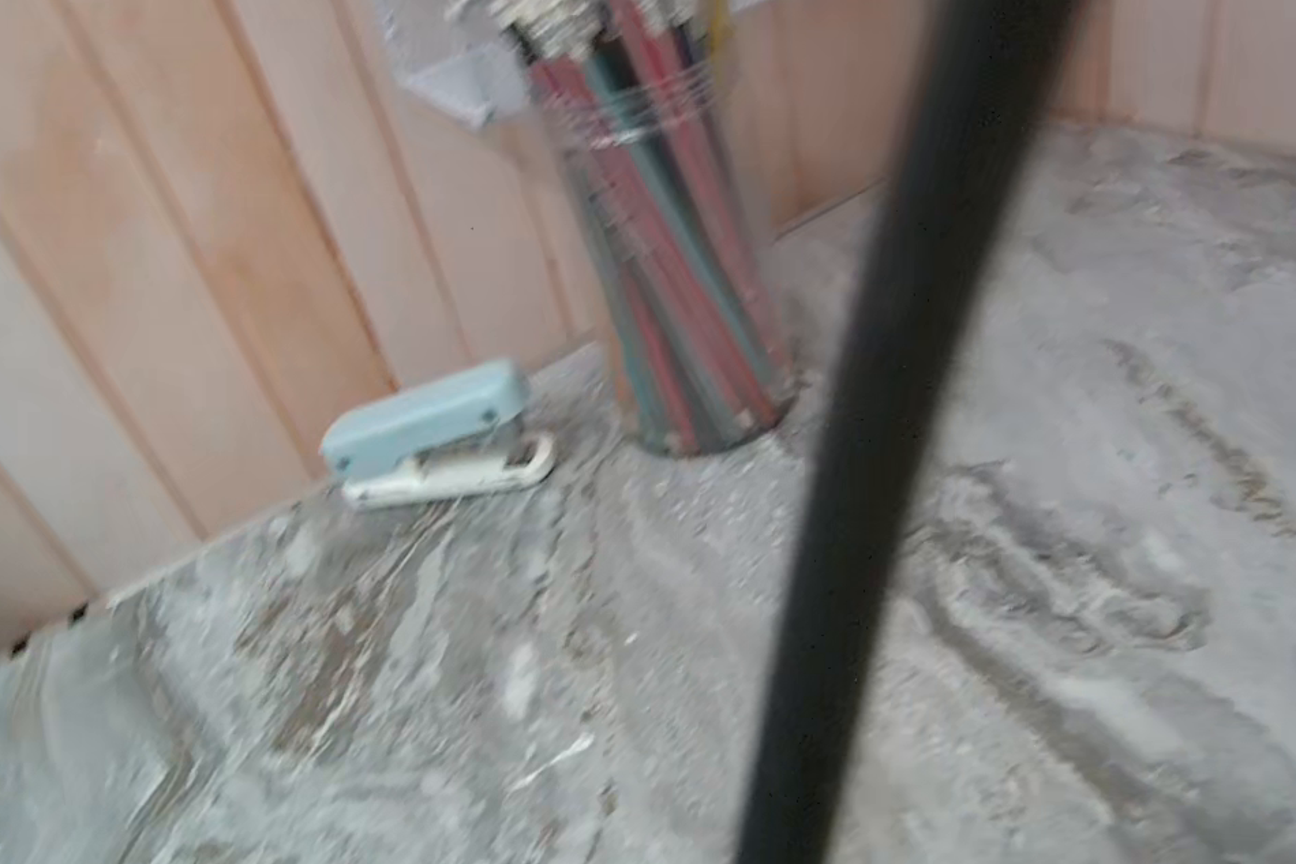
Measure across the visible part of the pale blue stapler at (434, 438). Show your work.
Actual size ≈ 5.1 cm
Endpoints: (418, 386), (454, 497)
Apparent size = sqrt((454 - 418)^2 + (497 - 386)^2) = 117 px
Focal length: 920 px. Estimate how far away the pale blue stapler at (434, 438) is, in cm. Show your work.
Depth = focal length * actual size / apparent size = 920 * 5.1 / 117 = 40.1 cm
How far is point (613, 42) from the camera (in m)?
0.317
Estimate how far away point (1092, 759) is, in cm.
25.6
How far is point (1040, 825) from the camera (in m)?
0.245
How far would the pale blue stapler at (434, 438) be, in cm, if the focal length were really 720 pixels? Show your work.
Depth = focal length * actual size / apparent size = 720 * 5.1 / 117 = 31.4 cm
